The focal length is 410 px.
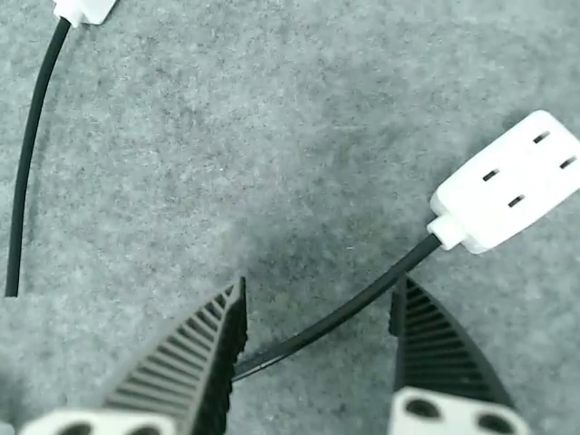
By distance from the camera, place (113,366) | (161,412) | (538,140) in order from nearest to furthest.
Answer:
(161,412), (538,140), (113,366)

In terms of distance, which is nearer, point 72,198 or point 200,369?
point 200,369

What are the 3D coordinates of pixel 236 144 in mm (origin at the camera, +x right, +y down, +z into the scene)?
(-23, -33, 185)

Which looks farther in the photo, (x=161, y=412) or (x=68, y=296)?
(x=68, y=296)

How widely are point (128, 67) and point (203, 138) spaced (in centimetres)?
5.8

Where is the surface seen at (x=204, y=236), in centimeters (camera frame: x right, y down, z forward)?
(-3.6, 0.8, 17.6)

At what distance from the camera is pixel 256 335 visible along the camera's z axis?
6.40 inches

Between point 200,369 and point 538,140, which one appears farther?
point 538,140

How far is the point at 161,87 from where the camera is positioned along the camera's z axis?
7.81 inches

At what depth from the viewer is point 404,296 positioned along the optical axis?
0.116 metres

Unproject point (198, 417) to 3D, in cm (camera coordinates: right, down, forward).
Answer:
(-1.7, 3.8, 7.7)

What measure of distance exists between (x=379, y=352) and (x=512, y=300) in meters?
0.053

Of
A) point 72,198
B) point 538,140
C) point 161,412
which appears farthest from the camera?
point 72,198

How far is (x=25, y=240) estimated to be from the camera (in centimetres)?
18.8

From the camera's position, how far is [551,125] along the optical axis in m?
0.143

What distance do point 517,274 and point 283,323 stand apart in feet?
0.298

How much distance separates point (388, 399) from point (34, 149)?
7.70 inches

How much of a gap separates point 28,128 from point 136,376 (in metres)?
0.159

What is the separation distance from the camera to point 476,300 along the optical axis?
0.154m

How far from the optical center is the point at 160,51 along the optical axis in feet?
0.669

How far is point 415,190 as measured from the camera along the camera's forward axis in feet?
0.550

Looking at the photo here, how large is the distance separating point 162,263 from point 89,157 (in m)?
0.066

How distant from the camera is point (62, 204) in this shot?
7.49 inches
